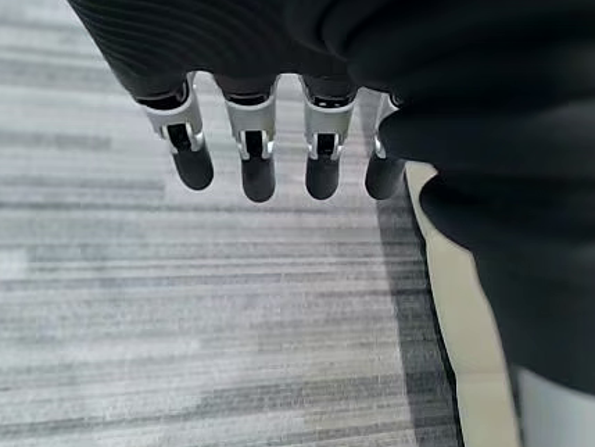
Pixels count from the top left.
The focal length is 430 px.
the surface at (x=92, y=2) depth estimate ... 8.6 centimeters
the surface at (x=290, y=299) depth estimate ... 62.5 centimeters
camera distance the surface at (x=239, y=419) minus the surface at (x=430, y=197) ... 47.3 centimeters
